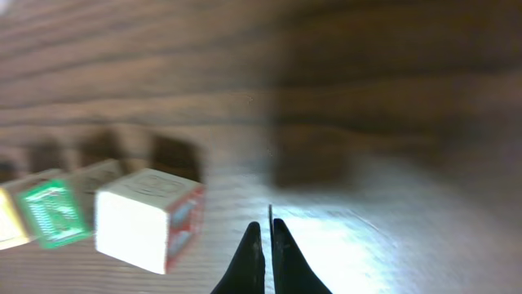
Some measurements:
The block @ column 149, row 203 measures 4.5 centimeters across.
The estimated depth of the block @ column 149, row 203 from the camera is 10.0 centimeters.
